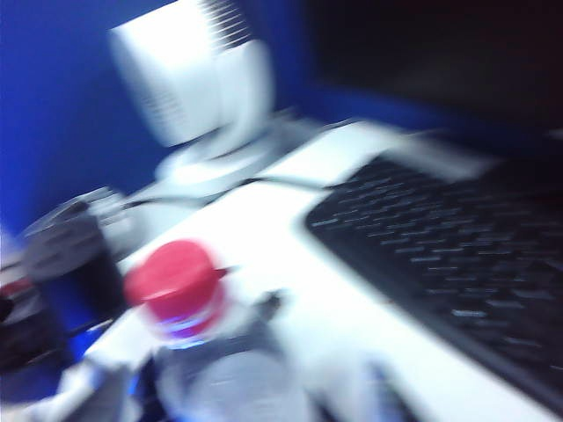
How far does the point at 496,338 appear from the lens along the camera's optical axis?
1.000 feet

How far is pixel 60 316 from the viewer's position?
246 millimetres

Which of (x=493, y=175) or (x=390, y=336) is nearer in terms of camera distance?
(x=390, y=336)

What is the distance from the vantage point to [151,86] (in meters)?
0.606

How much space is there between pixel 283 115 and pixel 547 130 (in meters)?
0.645

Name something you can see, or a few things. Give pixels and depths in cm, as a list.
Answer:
- cap (173, 280): 14.0 cm

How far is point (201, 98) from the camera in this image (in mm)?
597

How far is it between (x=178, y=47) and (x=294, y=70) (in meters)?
0.263

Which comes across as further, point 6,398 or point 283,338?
point 283,338

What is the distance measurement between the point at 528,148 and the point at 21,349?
0.519 metres

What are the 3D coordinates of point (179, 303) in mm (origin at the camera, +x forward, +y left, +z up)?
(137, 36, -32)

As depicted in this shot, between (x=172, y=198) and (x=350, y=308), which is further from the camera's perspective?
(x=172, y=198)

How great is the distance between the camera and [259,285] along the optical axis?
0.443m

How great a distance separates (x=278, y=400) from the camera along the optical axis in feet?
0.506

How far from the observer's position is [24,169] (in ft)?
2.227

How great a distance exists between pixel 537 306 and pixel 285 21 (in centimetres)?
60.1

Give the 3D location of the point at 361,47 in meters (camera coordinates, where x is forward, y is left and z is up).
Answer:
(0.391, -0.073, 0.159)

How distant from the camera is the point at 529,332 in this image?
0.298 metres
